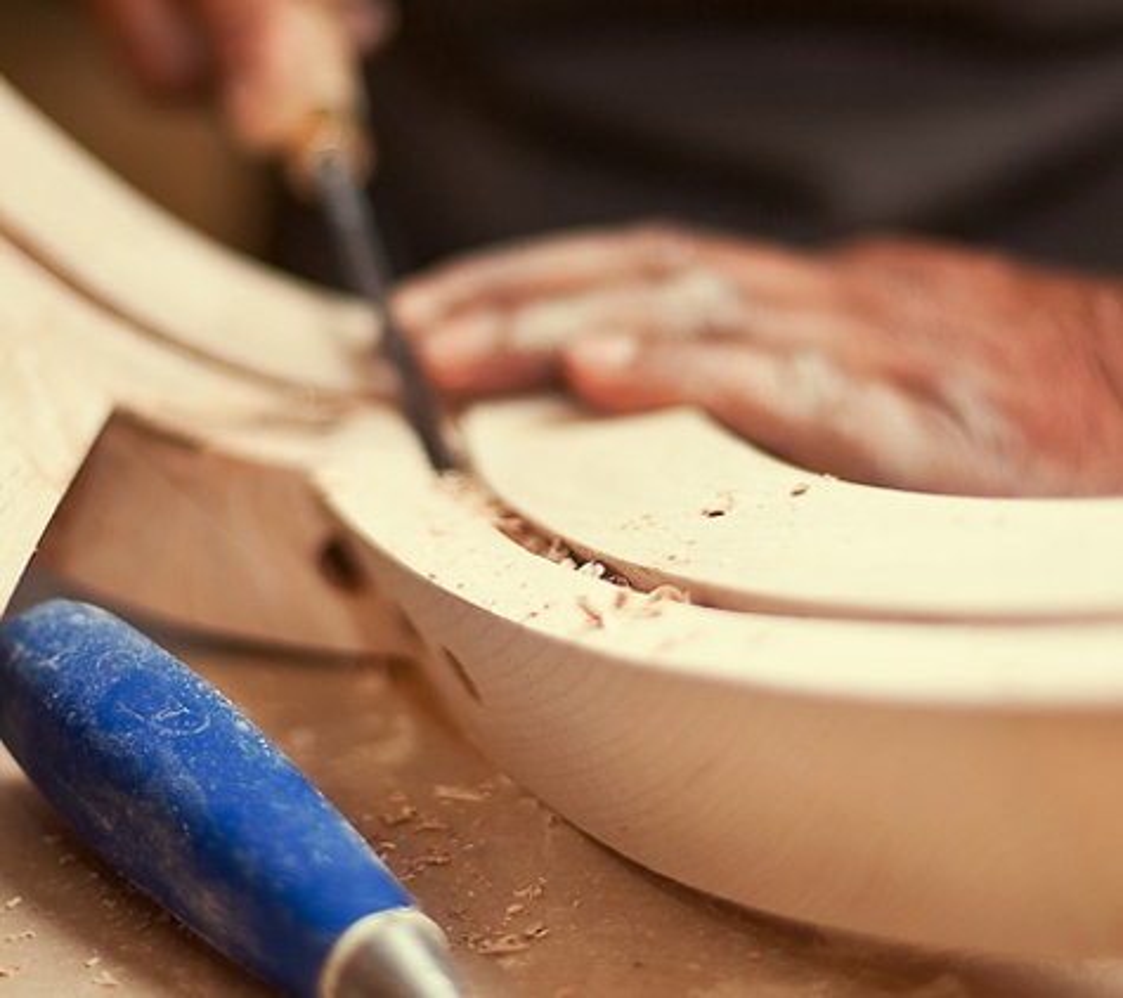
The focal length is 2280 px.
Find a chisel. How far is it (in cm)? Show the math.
Position in the image: (365, 254)
Edges: (317, 112), (440, 467)
Size in the image = sqrt((440 - 317)**2 + (467 - 112)**2) = 376 px
True size ~ 8.5 cm
Depth = focal length * true size / size in the image = 2280 * 8.5 / 376 = 51.5 cm
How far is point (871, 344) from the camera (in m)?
0.446
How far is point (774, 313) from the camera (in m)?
0.461
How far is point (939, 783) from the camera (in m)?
0.305
